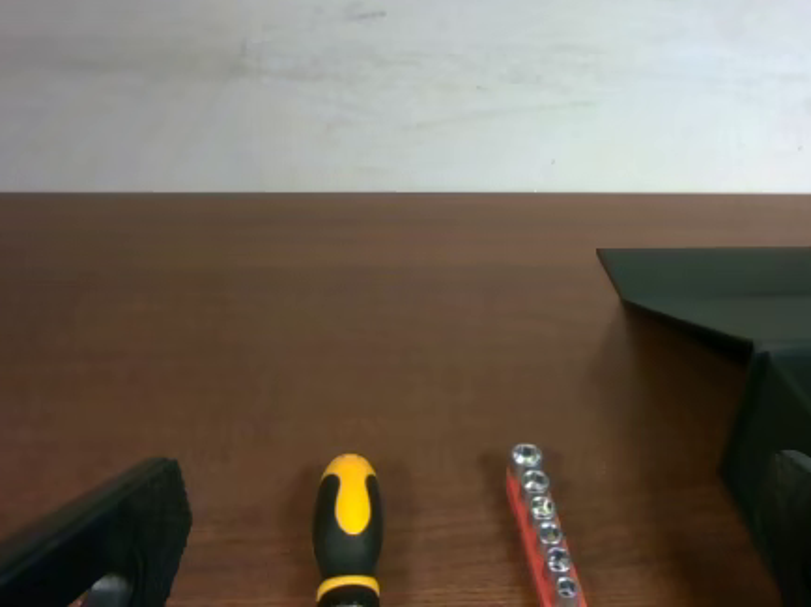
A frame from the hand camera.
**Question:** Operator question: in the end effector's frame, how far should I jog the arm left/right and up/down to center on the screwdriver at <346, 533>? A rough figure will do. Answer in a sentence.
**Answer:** You'd move 2 inches left and 5 inches down.

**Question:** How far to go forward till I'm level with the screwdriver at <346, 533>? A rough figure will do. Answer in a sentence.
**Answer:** The screwdriver at <346, 533> is 4 inches ahead.

